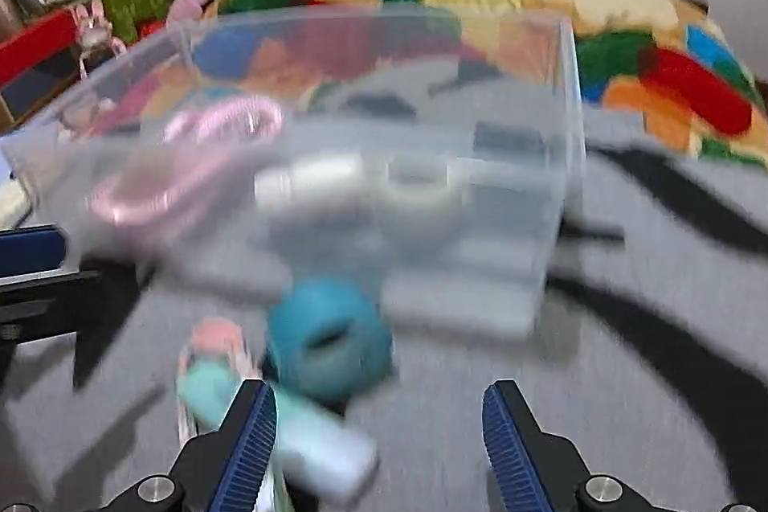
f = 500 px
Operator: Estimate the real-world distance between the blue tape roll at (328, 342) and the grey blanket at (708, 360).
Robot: 139 mm
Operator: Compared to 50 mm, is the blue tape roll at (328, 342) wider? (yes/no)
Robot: No.
